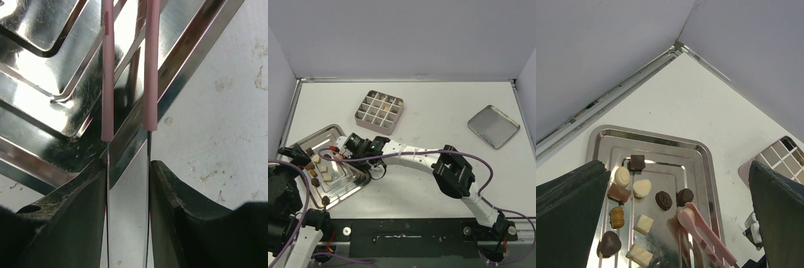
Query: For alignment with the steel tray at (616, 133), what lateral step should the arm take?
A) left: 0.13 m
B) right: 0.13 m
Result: A
